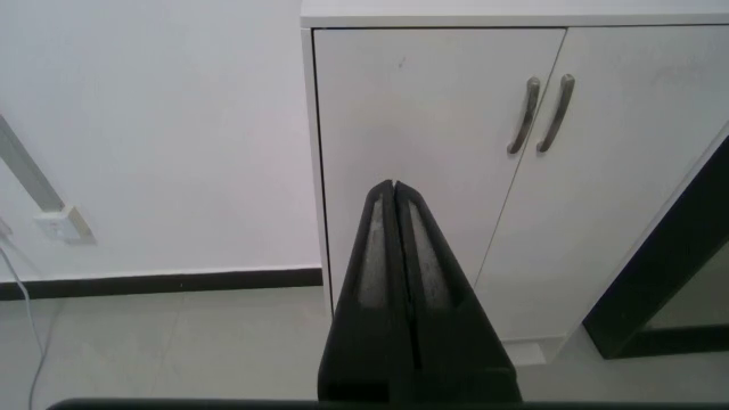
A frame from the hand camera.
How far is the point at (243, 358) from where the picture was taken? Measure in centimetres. Roughly 79.4 cm
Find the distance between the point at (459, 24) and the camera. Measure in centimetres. Roughly 30.7 cm
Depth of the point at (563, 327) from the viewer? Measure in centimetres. Roughly 68.5 cm
